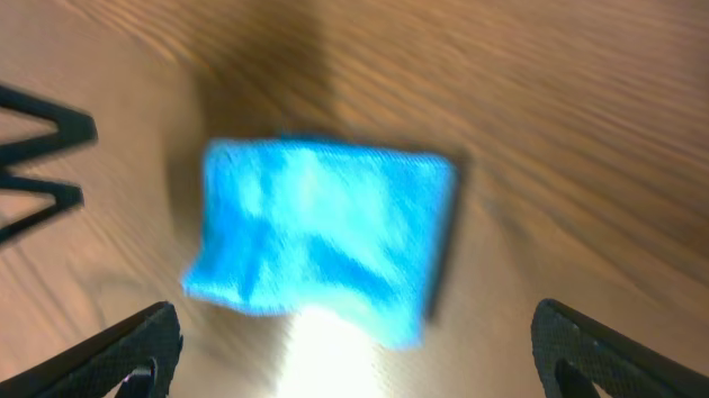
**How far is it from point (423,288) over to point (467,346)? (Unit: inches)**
1.9 in

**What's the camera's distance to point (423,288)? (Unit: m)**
0.217 m

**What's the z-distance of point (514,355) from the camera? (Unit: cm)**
21.8 cm

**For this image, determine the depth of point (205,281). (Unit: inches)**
8.9 in

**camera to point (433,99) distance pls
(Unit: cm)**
25.8 cm

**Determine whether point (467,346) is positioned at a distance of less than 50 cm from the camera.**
yes

